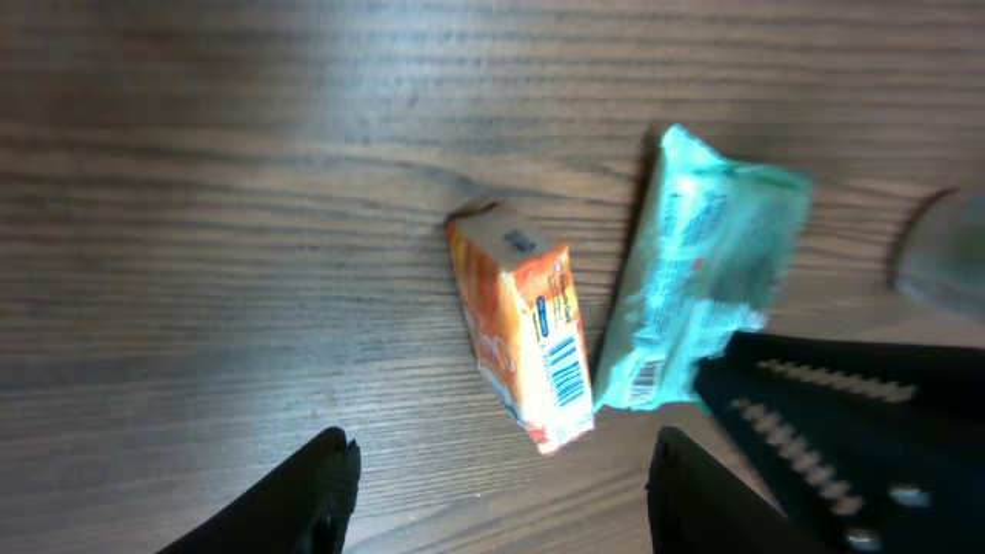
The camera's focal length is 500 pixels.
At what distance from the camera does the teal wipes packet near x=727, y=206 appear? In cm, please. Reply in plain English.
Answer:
From the viewpoint of this photo, the teal wipes packet near x=727, y=206 is 19.4 cm away.
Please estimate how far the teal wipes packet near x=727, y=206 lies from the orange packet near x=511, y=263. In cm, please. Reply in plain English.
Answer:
The distance separating the teal wipes packet near x=727, y=206 and the orange packet near x=511, y=263 is roughly 10.3 cm.
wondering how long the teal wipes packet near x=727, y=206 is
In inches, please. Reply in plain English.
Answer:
The object referred to as the teal wipes packet near x=727, y=206 is roughly 4.4 in long.
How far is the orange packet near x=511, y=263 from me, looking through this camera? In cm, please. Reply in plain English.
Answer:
The camera sees the orange packet near x=511, y=263 at a depth of 14.1 cm.
